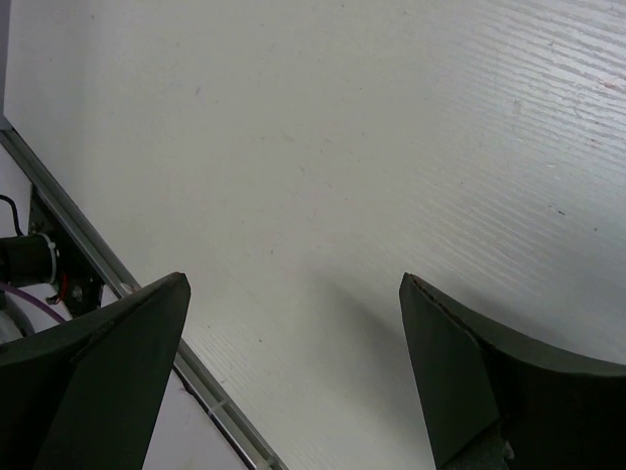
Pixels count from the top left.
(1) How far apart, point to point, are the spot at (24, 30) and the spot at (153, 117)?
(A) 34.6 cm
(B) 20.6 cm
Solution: A
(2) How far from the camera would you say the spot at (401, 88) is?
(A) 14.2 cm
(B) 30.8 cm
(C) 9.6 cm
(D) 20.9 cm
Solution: D
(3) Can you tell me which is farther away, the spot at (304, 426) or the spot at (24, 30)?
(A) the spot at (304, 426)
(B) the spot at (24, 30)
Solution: B
